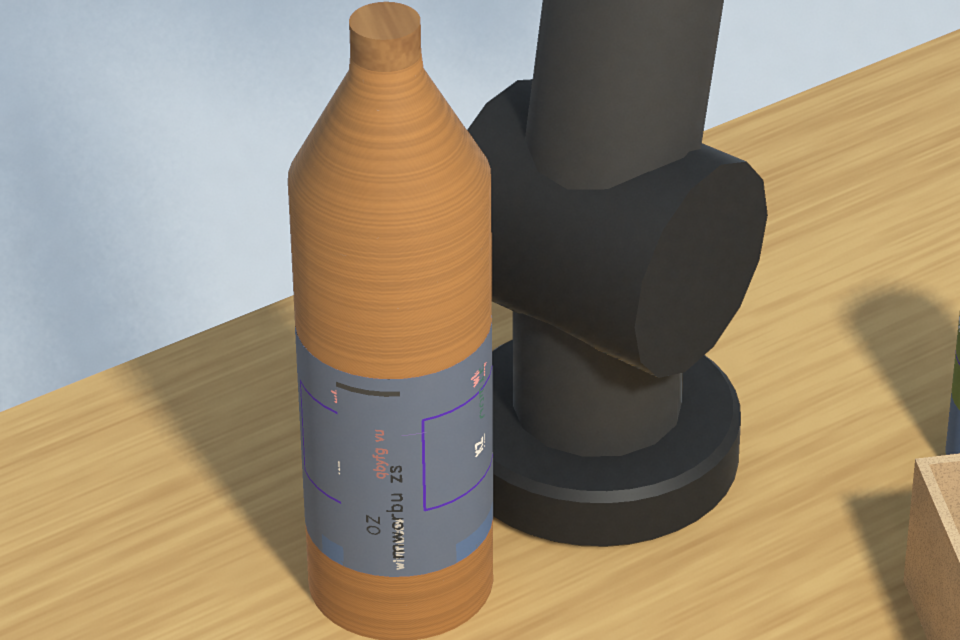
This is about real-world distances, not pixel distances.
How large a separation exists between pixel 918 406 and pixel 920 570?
15.7cm

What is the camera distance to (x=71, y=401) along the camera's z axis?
1652 millimetres

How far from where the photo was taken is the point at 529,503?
5.084ft

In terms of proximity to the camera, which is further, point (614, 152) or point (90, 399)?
point (90, 399)

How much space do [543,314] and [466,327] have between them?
0.098m

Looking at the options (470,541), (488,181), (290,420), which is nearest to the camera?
(488,181)

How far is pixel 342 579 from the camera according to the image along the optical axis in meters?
1.496

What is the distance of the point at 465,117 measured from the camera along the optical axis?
304.4cm

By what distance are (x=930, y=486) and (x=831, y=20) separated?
174.2cm

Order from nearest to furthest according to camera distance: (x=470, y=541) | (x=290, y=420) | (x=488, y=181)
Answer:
(x=488, y=181) < (x=470, y=541) < (x=290, y=420)

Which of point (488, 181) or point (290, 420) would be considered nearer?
point (488, 181)

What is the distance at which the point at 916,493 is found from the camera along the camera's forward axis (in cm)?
149.8

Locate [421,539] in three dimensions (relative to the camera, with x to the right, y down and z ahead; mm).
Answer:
(-27, 100, 1472)

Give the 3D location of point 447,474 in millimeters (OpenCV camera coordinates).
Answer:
(-15, 69, 1456)

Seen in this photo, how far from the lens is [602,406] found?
1.541 meters

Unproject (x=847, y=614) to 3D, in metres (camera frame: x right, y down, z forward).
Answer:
(0.172, 0.138, 1.521)

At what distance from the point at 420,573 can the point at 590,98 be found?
230 millimetres

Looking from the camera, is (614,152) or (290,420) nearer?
(614,152)

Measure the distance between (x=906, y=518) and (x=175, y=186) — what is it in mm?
1480

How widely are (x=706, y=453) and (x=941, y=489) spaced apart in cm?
12.1

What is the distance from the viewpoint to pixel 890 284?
172.7cm

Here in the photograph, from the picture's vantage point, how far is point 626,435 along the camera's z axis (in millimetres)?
1554

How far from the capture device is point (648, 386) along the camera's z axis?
5.060 ft
